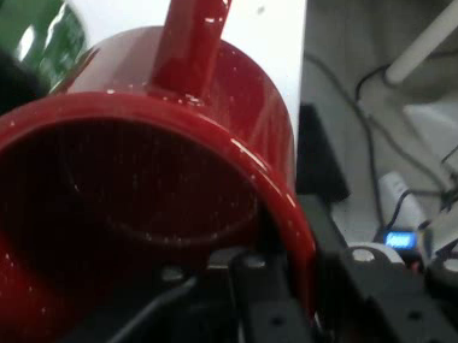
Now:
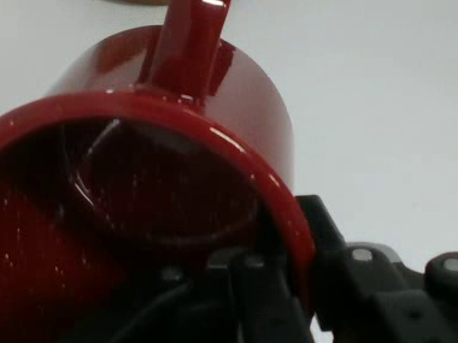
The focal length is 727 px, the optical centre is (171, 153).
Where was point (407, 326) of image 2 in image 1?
on the gripper
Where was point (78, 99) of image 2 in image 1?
moved
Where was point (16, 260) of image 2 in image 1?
moved
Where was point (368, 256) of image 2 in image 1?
on the gripper
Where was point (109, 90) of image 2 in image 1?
moved
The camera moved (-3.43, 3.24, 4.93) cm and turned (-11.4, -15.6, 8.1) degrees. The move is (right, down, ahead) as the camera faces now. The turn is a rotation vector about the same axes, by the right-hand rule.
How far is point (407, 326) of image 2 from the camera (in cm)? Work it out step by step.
In image 1: it moves with the camera, so can't triangulate
Depth ≈ 11.4 cm
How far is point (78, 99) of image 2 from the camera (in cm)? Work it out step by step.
In image 1: it moved, so can't triangulate
Depth ≈ 15.0 cm
